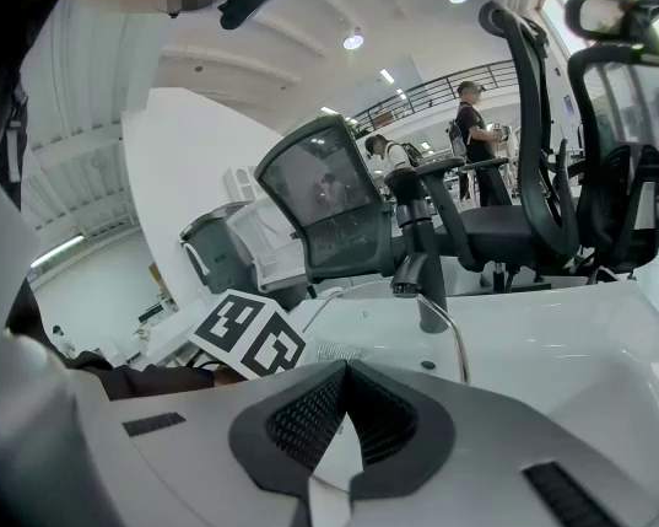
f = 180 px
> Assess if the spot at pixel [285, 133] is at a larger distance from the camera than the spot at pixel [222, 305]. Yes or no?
Yes.
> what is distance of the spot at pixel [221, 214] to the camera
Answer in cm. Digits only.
122
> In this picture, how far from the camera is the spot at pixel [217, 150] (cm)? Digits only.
230
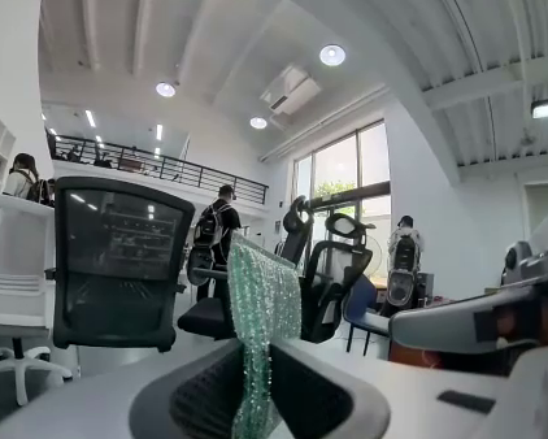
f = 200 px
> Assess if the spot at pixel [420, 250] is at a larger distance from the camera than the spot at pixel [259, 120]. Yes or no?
No.
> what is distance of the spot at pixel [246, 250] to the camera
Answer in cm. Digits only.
10
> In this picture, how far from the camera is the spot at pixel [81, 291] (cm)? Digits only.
47
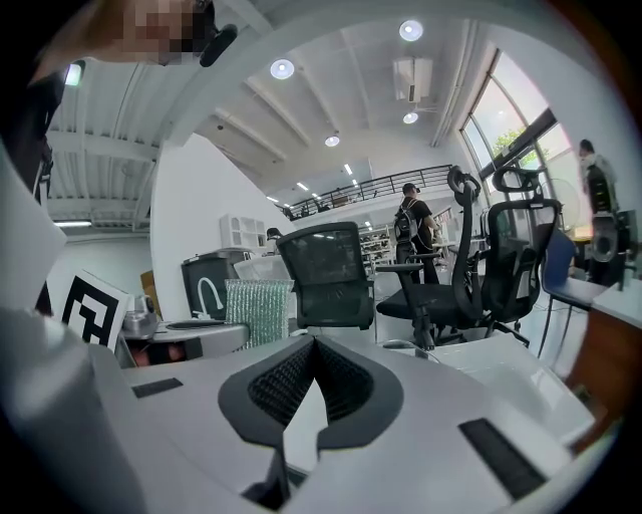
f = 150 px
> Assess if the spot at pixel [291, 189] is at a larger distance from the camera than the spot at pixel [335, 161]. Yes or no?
Yes.
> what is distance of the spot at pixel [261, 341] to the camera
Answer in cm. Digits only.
16
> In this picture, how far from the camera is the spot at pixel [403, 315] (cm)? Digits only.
71
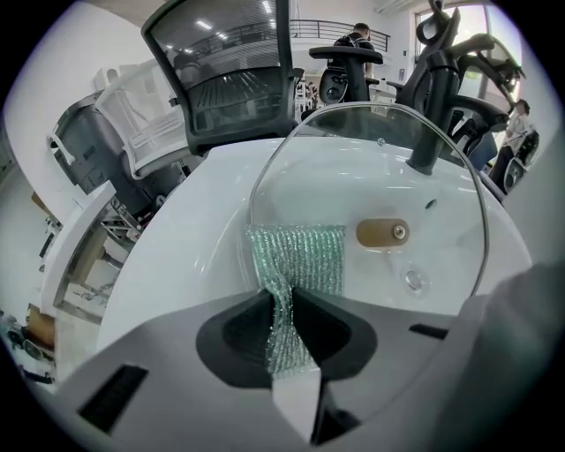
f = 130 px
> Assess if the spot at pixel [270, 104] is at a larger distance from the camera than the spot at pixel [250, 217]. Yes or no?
Yes.
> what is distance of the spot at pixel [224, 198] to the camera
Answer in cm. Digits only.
13
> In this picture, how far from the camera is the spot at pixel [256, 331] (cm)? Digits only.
8
